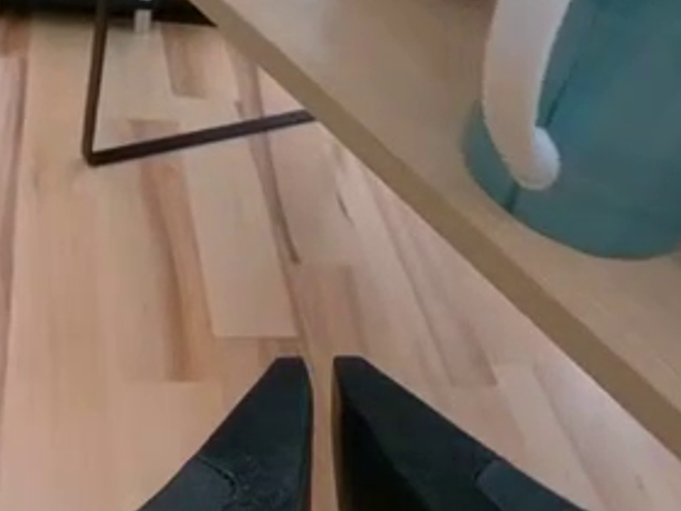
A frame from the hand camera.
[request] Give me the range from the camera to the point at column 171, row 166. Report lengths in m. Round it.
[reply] 0.45m
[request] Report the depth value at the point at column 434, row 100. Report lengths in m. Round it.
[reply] 0.28m
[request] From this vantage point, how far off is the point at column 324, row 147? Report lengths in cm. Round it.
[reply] 51cm
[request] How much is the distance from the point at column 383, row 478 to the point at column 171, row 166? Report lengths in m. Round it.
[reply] 0.40m
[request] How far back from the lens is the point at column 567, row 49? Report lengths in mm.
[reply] 209mm
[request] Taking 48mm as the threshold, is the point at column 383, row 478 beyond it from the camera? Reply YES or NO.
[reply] YES
